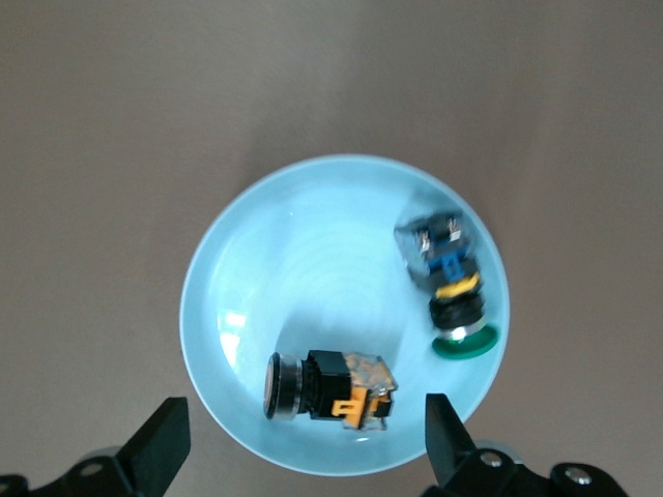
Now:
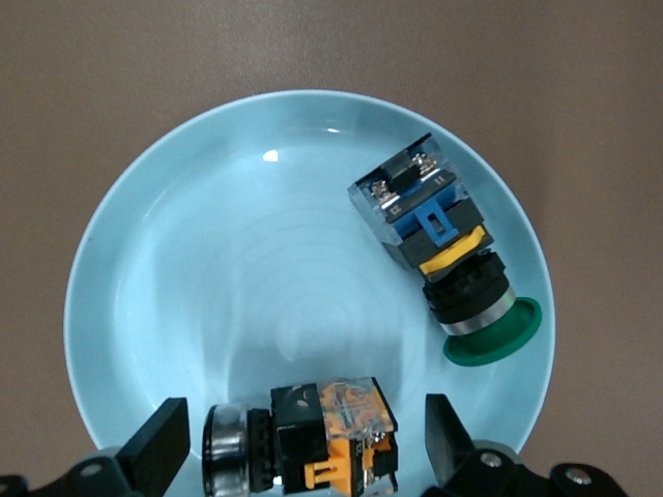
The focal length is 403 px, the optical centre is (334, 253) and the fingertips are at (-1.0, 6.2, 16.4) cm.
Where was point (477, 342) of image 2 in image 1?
[453, 345]
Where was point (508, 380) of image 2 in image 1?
[465, 375]
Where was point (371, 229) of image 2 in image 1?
[403, 257]
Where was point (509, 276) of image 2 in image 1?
[484, 310]
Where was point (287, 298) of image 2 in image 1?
[334, 290]
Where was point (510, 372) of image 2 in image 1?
[468, 370]
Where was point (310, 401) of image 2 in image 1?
[340, 361]
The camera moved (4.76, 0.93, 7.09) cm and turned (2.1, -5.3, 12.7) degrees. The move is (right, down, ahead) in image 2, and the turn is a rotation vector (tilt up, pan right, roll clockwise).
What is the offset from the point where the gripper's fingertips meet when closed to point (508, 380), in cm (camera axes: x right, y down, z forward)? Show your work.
In image 1: (465, 375)
Lens distortion: small
With the camera's turn undone = (465, 375) rotated by (-2.1, 5.3, -12.7) degrees = (536, 358)
Disparity in x = 536 − 508 = 28 px
Pixels from centre = 536 − 334 = 202 px
Depth = (focal length × move right − pixels from centre × move ahead) ÷ disparity = (403 × 4.76 − 202 × 7.09) ÷ 28 = (1918.28 − 1432.18) ÷ 28 = 486.1 ÷ 28 = 17.4 cm
Right of the camera = (x − centre x) × depth ÷ focal length = (508 − 334) × 17.4 ÷ 403 = 7.5 cm
Down from the camera = (y − centre y) × depth ÷ focal length = (380 − 253) × 17.4 ÷ 403 = 5.5 cm
Offset = (right, down, depth) − fingertips = (7.5, 5.5, 17.4) − (-1.0, 6.2, 16.4) = (8.5, -0.7, 1.0) cm
Would closing now pinch that exact spot? no
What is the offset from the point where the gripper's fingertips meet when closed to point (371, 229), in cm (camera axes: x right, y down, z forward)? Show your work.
In image 1: (403, 257)
Lens distortion: small
With the camera's turn undone = (403, 257) rotated by (-2.1, 5.3, -12.7) degrees = (443, 252)
Disparity in x = 443 − 371 = 72 px
Pixels from centre = 443 − 334 = 109 px
Depth = (focal length × move right − pixels from centre × move ahead) ÷ disparity = (403 × 4.76 − 109 × 7.09) ÷ 72 = (1918.28 − 772.81) ÷ 72 = 1145.47 ÷ 72 = 15.9 cm
Right of the camera = (x − centre x) × depth ÷ focal length = (371 − 334) × 15.9 ÷ 403 = 1.5 cm
Down from the camera = (y − centre y) × depth ÷ focal length = (229 − 253) × 15.9 ÷ 403 = -0.9 cm
Offset = (right, down, depth) − fingertips = (1.5, -0.9, 15.9) − (-1.0, 6.2, 16.4) = (2.5, -7.1, -0.5) cm
Would closing now pinch that exact spot? no
